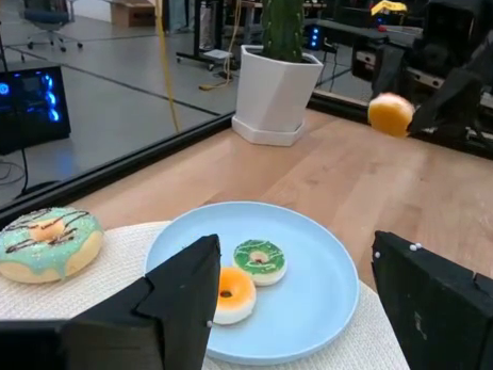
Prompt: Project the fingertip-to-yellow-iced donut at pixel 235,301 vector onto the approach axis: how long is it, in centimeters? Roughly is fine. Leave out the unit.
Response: 13

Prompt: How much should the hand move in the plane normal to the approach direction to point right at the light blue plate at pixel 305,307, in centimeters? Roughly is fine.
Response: right by 3, down by 15

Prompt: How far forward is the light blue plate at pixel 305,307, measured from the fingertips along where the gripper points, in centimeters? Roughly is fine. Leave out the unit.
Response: 14

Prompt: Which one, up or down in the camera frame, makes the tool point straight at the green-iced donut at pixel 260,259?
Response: down

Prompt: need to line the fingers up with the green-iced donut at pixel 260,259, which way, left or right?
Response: left

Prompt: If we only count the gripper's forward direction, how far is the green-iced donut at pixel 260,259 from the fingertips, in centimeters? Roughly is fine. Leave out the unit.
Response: 18

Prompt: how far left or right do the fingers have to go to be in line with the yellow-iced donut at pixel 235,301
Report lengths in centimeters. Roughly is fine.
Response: left by 3

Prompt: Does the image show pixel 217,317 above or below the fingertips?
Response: below

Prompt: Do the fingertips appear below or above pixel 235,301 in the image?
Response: above

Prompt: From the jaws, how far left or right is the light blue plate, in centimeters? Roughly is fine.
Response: right by 3

